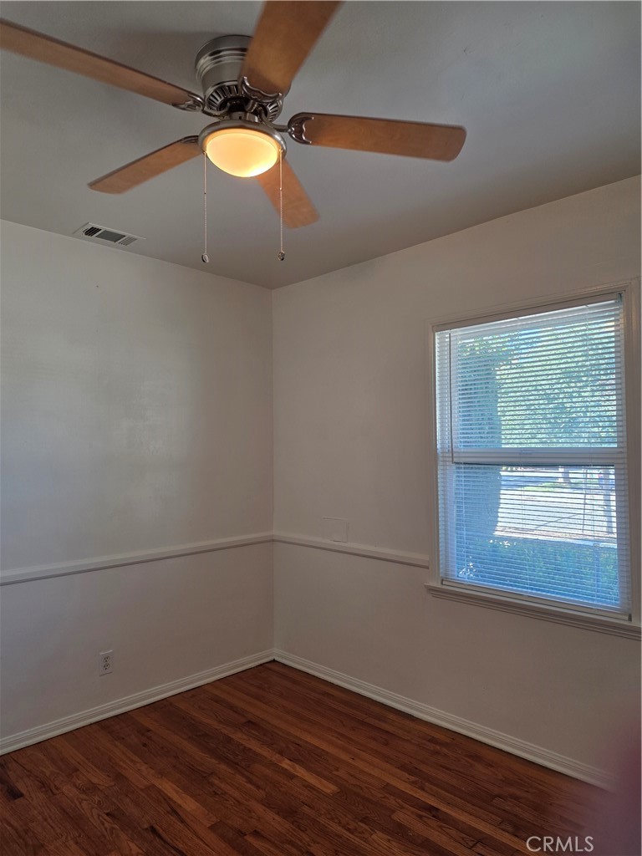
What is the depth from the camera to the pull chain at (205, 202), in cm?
158.7
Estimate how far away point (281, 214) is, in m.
1.561
